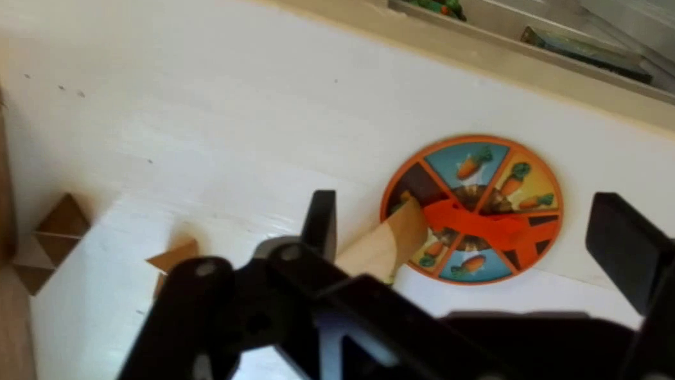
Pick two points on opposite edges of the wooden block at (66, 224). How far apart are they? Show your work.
Actual size ≈ 2.1 cm
Opposite edges: (51, 210), (80, 237)
Size in pixels = √((80 − 51)² + (237 − 210)²) = 40 px
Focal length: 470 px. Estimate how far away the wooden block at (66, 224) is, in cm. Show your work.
Depth = focal length × actual size / size in pixels = 470 × 2.1 / 40 = 24.7 cm
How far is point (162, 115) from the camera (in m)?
0.235
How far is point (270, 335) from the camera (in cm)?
11.6
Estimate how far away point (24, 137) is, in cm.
24.4
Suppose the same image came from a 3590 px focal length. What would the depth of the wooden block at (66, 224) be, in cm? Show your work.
Depth = focal length × actual size / size in pixels = 3590 × 2.1 / 40 = 188.5 cm
